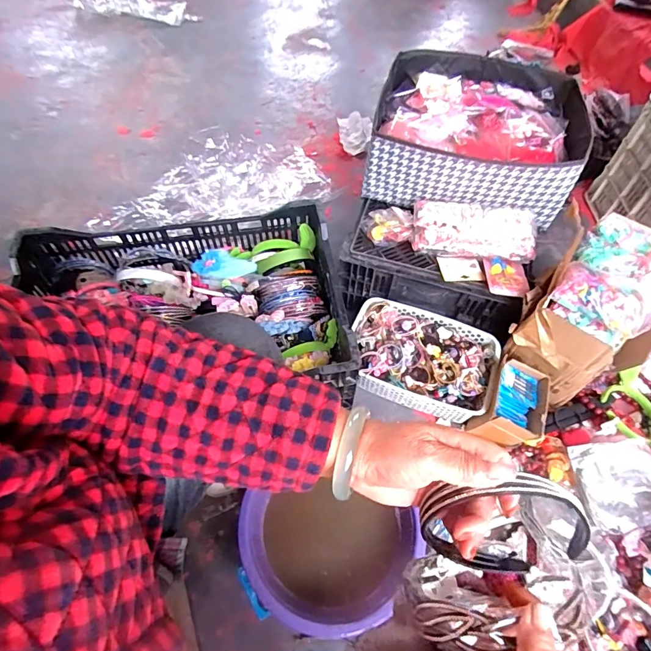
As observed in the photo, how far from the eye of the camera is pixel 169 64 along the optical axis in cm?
173.7

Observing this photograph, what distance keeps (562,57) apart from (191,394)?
2054mm

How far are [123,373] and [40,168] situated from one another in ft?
4.818

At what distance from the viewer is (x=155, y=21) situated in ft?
6.308

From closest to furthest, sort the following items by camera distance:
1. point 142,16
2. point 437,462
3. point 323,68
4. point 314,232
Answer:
point 437,462 < point 314,232 < point 323,68 < point 142,16

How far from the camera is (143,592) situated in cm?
26.3

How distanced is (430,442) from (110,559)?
21.3cm

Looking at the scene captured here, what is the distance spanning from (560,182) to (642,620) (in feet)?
2.482

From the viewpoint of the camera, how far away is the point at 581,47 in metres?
1.602

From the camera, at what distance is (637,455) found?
29.58 inches

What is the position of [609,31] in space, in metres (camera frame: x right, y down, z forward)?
(1.009, -1.044, 1.458)

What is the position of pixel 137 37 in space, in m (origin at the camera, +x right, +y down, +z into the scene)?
(-0.845, -1.296, 1.849)

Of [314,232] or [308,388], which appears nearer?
[308,388]

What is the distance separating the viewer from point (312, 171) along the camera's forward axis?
113.8 centimetres

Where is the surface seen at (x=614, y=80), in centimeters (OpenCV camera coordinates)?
(103.3, -87.4, 146.8)

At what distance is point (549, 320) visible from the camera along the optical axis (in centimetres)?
71.6

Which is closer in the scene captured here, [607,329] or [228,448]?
[228,448]

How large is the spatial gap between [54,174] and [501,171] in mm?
1385

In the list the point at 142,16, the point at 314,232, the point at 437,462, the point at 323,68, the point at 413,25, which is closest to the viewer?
the point at 437,462

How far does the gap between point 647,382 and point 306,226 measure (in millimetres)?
810

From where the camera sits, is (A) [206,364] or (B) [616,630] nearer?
(A) [206,364]

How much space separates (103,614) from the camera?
21.8cm

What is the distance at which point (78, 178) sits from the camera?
1329 mm
